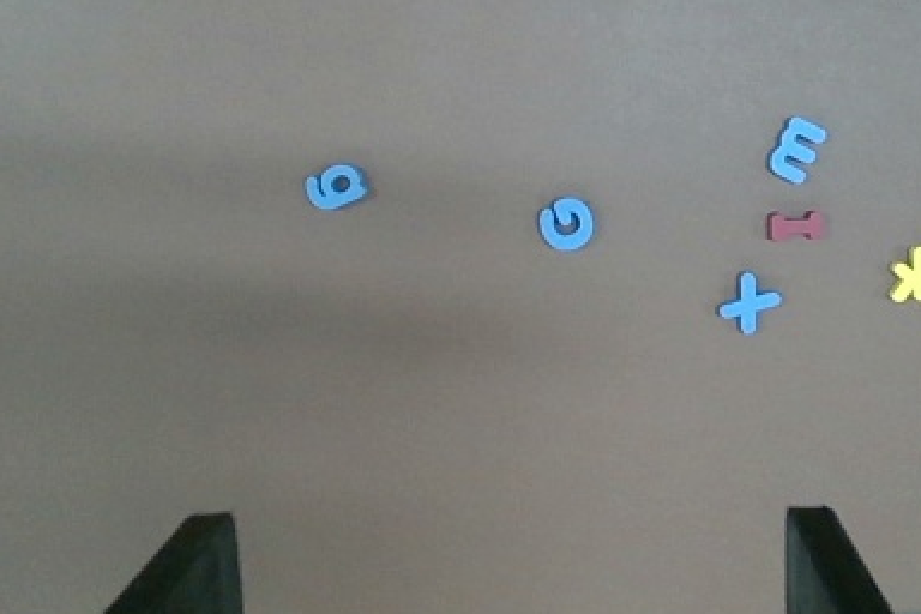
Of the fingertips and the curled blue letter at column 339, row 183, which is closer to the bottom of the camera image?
The fingertips.
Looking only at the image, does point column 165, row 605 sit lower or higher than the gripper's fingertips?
Lower.
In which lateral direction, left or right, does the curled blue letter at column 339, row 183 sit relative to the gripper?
Left.
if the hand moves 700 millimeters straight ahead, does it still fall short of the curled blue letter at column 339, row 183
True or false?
False.
